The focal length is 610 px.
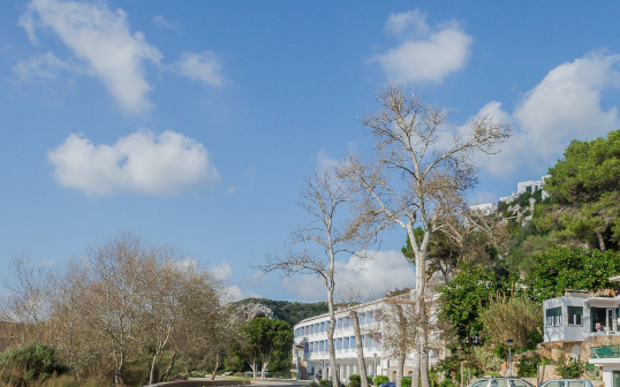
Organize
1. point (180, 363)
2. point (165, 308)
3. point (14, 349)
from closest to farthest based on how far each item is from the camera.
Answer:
1. point (14, 349)
2. point (165, 308)
3. point (180, 363)

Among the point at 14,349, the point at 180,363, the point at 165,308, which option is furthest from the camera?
the point at 180,363

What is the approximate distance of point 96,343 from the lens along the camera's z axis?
31.5 meters

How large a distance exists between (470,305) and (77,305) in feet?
87.1

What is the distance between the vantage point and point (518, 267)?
6436 cm

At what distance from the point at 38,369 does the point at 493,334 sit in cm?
2888

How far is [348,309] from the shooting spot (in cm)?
5013

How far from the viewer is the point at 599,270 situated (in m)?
44.4

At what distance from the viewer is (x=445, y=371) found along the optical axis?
43.8 metres

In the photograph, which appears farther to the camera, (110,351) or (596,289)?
(596,289)

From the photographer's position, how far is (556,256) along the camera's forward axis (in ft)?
150

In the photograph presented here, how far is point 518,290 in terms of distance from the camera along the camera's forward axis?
152 feet

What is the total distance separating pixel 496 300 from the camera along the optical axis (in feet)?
145

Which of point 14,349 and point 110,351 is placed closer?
point 14,349

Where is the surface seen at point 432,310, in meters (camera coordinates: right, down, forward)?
(11.40, 10.86, 56.96)

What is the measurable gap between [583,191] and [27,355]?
46.8 m

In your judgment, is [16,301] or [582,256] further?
[582,256]

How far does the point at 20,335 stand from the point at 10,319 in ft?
12.5

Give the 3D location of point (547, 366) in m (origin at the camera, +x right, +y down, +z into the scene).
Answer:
(14.48, 10.55, 37.44)

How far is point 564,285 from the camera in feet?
146

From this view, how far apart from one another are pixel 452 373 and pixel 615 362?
12655 millimetres

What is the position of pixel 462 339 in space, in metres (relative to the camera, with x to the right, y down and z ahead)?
(11.24, 10.73, 45.20)

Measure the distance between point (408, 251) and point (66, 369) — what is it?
47.3 m
